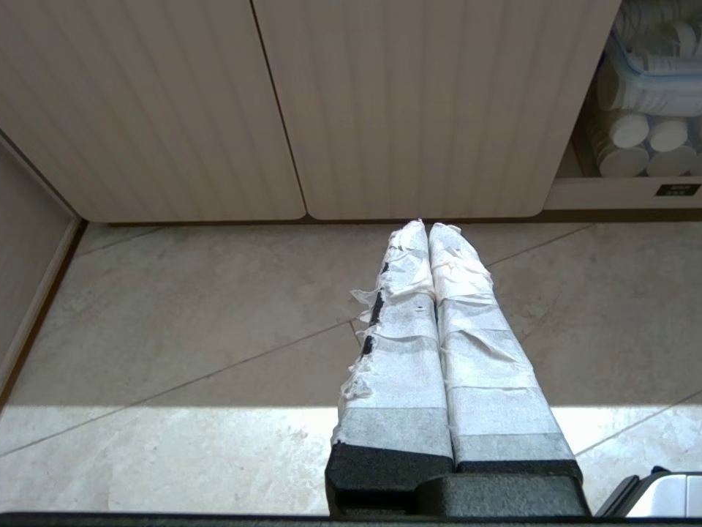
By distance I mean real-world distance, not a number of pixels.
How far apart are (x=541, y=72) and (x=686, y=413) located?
54.3 centimetres

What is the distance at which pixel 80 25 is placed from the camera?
58.1cm

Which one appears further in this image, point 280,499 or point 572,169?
point 572,169

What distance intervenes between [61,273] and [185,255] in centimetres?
22.3

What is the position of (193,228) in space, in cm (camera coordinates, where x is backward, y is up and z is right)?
(-96.1, 6.7, -30.6)

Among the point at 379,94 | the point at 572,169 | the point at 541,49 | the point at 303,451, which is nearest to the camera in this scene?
the point at 541,49

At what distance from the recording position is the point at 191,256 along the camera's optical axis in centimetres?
92.2

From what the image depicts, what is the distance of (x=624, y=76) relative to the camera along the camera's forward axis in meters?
0.664

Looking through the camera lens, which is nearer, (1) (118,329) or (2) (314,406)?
(2) (314,406)

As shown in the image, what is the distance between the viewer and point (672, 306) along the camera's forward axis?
2.526ft

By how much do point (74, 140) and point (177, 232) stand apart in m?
0.259

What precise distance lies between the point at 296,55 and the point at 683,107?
57.8 cm

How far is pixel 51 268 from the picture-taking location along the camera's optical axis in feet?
2.941

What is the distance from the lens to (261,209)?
0.862 meters

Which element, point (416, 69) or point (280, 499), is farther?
point (280, 499)

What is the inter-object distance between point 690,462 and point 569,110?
1.728ft

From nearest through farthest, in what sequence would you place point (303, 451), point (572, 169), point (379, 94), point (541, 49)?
point (541, 49)
point (379, 94)
point (303, 451)
point (572, 169)

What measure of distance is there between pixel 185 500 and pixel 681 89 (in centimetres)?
91.2

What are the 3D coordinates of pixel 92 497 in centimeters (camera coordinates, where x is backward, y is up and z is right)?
(-69.3, -33.0, -36.4)

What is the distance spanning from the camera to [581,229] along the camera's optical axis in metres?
0.877

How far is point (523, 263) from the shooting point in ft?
2.779

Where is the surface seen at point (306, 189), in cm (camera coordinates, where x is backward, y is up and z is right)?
(-80.7, 12.2, -7.2)

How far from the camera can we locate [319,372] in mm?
768
